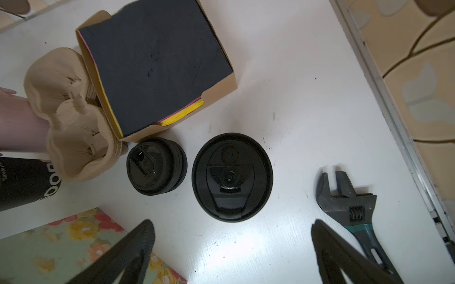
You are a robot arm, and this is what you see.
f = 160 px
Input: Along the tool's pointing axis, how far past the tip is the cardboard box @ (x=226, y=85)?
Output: 21.1cm forward.
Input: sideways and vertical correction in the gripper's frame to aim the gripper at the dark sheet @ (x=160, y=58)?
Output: Shift 12.0cm left and 8.2cm up.
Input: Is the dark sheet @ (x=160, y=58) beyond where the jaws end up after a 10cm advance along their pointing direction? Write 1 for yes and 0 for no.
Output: 1
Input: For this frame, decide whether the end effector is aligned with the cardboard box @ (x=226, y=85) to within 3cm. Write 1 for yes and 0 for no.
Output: 0
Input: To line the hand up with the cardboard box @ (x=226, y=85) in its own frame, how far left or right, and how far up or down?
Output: The gripper should go 0.9cm left and 4.5cm up.
